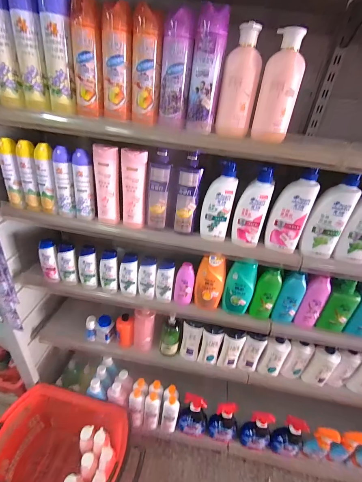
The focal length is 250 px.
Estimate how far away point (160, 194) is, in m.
0.66
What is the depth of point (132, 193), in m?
0.66
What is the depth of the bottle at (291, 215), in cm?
65.0
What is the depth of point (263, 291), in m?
0.77
